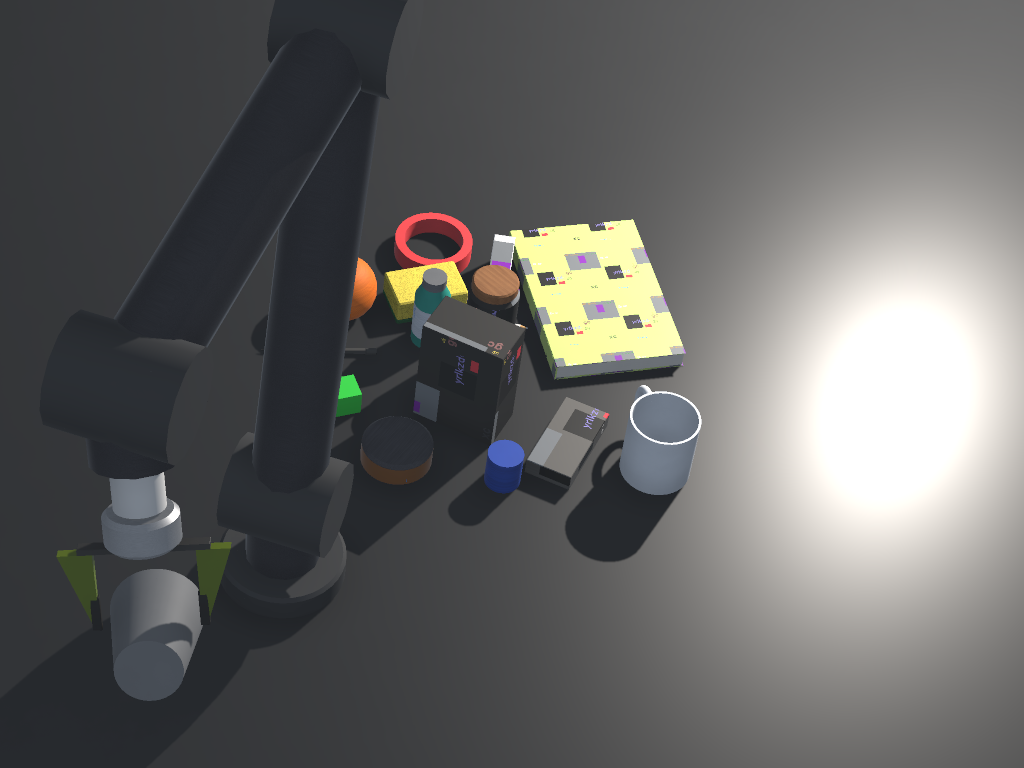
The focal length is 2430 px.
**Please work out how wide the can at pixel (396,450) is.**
Roughly 0.3 ft

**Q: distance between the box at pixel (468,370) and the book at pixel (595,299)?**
Roughly 1.0 ft

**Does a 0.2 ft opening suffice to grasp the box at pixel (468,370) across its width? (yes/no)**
No

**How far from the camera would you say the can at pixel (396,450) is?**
Roughly 9.3 ft

